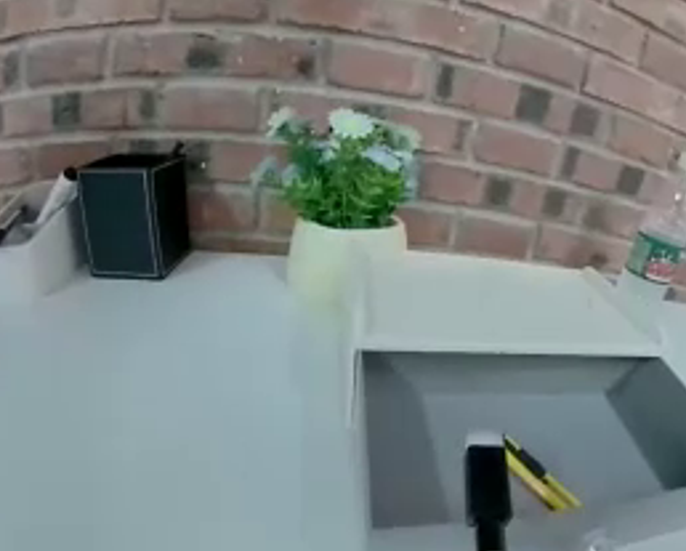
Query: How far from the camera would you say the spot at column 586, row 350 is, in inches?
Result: 9.4 inches
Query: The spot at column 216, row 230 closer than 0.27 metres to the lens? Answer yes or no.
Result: No
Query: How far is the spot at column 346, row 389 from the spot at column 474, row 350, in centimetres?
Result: 9.7 centimetres
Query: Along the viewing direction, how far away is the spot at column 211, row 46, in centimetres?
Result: 44.9 centimetres
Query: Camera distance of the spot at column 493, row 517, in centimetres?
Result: 10.4 centimetres
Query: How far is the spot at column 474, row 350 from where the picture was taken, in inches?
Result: 9.3 inches
